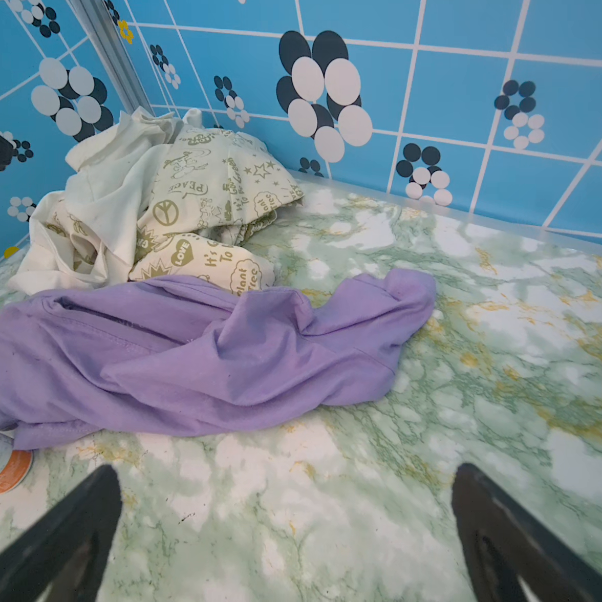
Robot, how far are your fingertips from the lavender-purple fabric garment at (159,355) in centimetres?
25.3 centimeters

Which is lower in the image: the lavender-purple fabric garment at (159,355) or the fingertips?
the fingertips

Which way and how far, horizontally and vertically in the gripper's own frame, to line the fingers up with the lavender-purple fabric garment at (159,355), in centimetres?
left 11.2 centimeters / down 11.2 centimeters

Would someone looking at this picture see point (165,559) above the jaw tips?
no

